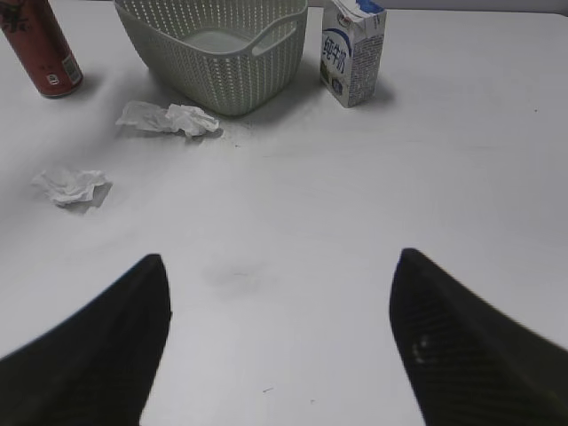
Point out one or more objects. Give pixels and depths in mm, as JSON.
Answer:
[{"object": "basket", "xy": [229, 78], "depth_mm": 433}]

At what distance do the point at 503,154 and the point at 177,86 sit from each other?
0.352m

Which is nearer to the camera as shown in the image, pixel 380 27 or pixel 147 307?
pixel 147 307

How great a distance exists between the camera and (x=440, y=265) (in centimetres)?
36.1

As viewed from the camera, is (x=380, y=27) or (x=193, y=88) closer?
(x=380, y=27)

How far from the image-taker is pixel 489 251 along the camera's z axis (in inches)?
14.42

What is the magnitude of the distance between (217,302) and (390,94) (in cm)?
30.4

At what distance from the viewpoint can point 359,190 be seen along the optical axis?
414 mm

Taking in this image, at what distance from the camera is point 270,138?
46.5cm

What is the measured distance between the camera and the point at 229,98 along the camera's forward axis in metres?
0.455

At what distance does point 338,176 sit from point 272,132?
0.304 feet

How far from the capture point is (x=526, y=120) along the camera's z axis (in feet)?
1.511

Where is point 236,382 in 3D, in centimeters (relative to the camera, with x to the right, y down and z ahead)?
(-3.5, 13.2, 31.2)

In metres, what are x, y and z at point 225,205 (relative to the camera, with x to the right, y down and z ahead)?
(-0.057, 0.008, 0.412)

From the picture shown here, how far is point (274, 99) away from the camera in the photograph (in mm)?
503

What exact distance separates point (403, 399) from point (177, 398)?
156mm

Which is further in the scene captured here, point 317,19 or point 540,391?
point 317,19

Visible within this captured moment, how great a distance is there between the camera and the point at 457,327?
83 mm
